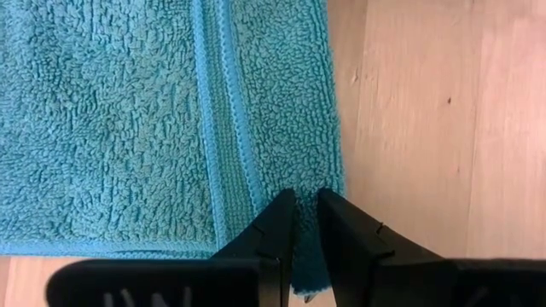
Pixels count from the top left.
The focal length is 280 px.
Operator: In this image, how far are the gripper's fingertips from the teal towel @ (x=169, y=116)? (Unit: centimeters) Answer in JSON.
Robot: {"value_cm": 6.2}
